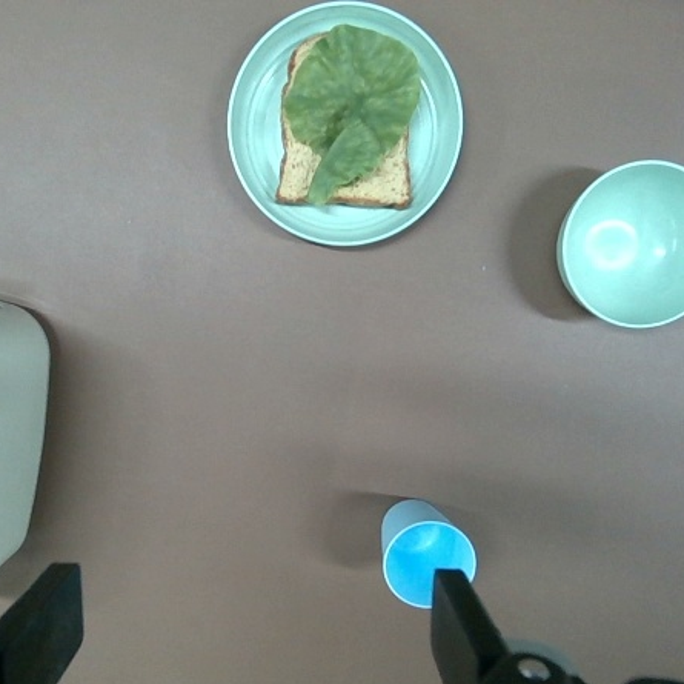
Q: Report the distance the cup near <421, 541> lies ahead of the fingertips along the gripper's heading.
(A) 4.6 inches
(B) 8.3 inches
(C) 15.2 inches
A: (C)
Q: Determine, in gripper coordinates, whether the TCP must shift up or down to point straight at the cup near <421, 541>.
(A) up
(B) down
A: (B)
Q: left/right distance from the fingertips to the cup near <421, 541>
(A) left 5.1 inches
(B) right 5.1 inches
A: (B)
